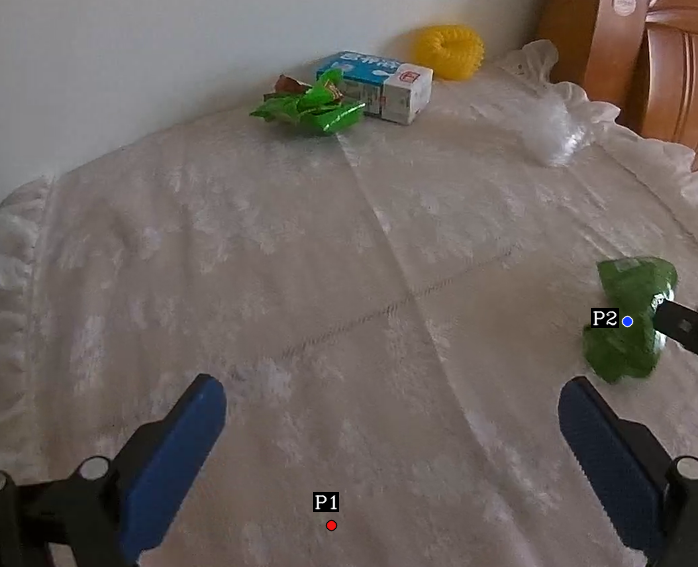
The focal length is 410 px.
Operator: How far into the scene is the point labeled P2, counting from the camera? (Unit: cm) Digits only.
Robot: 22.5
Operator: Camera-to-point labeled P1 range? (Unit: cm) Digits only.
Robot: 19.4
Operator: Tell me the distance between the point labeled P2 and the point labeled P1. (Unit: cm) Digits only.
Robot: 22.0
